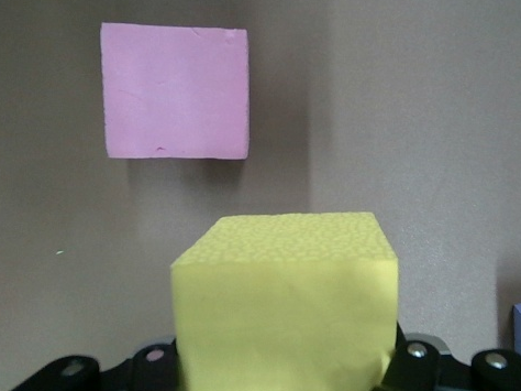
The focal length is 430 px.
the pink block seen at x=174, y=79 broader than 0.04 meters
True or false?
True.
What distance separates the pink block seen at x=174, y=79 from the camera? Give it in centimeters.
The pink block seen at x=174, y=79 sits about 19.3 centimeters away.
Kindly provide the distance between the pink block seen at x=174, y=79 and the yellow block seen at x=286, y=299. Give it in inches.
Estimated: 4.9 inches.
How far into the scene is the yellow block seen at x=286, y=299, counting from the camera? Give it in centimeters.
Looks like 11.0 centimeters.
